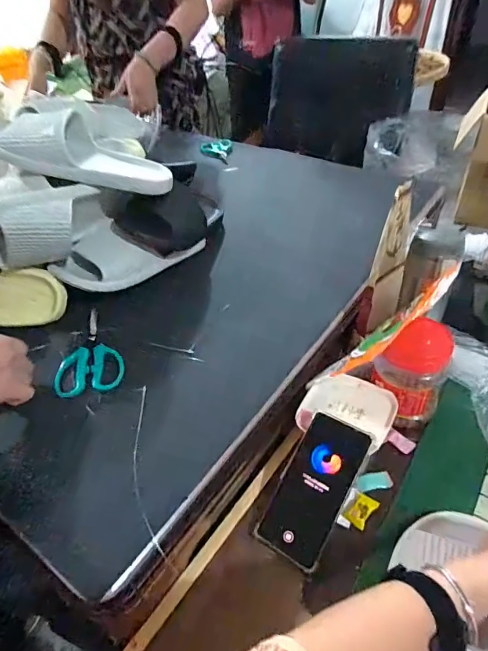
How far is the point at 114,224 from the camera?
67.7 cm

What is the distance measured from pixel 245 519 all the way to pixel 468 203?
2218 millimetres

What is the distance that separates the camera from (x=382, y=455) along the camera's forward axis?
56.6 centimetres

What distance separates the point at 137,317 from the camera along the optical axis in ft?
2.068

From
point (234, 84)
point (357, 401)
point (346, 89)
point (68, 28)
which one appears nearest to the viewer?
point (357, 401)

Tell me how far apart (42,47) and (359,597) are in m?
1.553

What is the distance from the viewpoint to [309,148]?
1.675 m

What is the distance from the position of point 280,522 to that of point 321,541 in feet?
0.159

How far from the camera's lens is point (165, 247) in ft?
2.339

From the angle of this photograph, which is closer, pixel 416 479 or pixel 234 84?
pixel 416 479

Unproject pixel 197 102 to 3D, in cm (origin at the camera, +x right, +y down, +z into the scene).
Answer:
(-15.1, -71.8, 140.8)

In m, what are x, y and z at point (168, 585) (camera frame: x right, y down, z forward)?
(-0.082, 0.283, 0.454)

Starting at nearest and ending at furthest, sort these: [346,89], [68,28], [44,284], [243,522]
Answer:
[243,522] → [44,284] → [68,28] → [346,89]

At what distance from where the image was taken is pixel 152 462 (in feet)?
1.677

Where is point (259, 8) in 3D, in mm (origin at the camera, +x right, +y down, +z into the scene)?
(54, -1162, 1619)

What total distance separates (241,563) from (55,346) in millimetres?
380

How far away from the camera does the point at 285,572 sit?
0.458 m

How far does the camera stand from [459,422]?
572 mm

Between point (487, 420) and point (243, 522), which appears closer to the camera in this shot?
point (243, 522)

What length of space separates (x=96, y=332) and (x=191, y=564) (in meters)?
0.339

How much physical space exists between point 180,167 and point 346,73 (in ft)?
3.676

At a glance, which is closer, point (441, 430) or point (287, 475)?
point (287, 475)

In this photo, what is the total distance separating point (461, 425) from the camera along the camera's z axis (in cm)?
56.8
